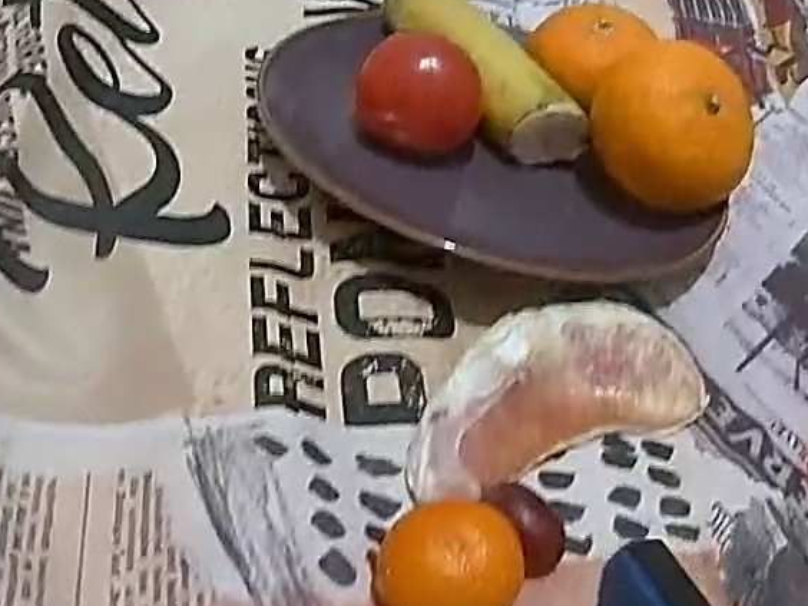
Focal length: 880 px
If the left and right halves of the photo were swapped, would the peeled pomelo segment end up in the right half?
no
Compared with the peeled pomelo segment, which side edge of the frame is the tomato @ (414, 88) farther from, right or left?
right
